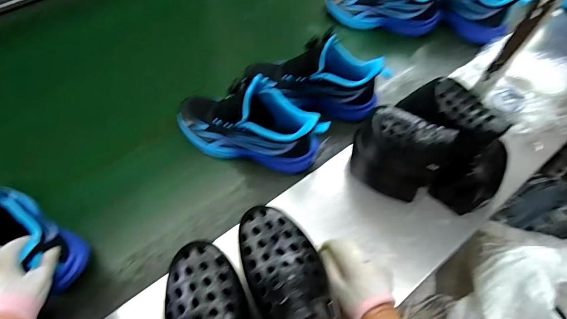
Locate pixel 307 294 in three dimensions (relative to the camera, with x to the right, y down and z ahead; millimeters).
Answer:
(23, 131, 315)

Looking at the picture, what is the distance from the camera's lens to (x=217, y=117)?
562mm

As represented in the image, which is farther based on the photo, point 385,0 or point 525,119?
point 385,0

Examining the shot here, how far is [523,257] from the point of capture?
0.554 m

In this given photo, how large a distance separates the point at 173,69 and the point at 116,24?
22.0cm

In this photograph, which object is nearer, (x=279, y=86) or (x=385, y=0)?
(x=279, y=86)

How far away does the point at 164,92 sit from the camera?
1.127m

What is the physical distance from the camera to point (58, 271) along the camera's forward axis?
0.449 m

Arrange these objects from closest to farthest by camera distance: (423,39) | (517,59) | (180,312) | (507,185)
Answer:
(180,312)
(507,185)
(517,59)
(423,39)

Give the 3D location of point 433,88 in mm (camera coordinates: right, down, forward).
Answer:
(218, -102, 472)

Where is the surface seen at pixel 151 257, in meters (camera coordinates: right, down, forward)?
(-0.206, 0.154, 0.513)

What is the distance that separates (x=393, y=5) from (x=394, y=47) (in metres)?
0.107

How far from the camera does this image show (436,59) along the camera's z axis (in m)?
0.763

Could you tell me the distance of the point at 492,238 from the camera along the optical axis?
70.8cm

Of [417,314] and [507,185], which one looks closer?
[507,185]

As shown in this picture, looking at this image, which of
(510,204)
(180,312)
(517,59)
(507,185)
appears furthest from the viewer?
(510,204)

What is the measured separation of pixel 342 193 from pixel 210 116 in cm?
26.5

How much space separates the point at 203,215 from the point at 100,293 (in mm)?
182

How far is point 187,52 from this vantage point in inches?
44.80

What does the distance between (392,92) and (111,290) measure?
0.605 metres

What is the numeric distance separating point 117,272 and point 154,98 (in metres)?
0.735

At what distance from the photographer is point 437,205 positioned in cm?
54.0

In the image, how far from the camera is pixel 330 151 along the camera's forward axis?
612 millimetres
